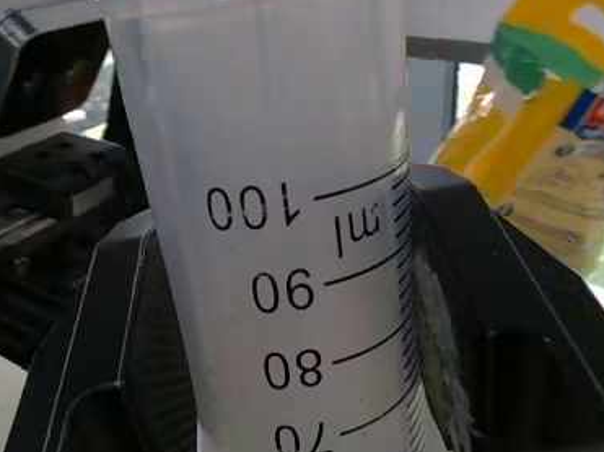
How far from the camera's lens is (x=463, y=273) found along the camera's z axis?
0.233 ft

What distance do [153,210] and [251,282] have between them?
0.049 feet

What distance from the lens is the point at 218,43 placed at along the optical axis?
6.6 centimetres

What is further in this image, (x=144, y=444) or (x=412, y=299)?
(x=412, y=299)

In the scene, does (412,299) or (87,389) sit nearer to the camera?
(87,389)

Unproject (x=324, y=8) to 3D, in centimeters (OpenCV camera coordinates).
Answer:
(0.2, -2.3, 6.8)

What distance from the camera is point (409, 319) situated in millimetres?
87

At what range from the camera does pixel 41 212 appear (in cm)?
17.0

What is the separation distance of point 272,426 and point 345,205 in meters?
0.031

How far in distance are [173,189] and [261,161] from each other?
0.011m

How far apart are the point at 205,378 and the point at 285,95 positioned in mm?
38

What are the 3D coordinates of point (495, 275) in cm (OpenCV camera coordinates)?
(2.0, 0.5, 7.0)

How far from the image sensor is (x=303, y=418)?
3.29 inches

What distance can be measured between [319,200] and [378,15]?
0.021 m

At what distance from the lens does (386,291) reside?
3.21 inches

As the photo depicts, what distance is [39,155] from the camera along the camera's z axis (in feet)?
0.586

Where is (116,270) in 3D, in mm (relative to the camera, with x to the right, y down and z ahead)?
(-22, 5, 75)

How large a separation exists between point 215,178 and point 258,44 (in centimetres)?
1.5

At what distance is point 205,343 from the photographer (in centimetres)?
8.1

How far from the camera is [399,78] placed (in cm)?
7.6
